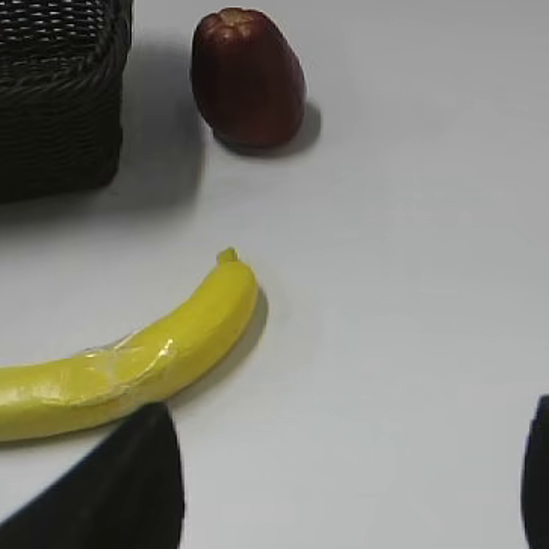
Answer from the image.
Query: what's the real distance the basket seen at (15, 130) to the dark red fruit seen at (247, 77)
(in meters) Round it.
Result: 0.14
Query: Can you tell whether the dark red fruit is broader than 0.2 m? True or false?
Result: False
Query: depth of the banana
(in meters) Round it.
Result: 0.37
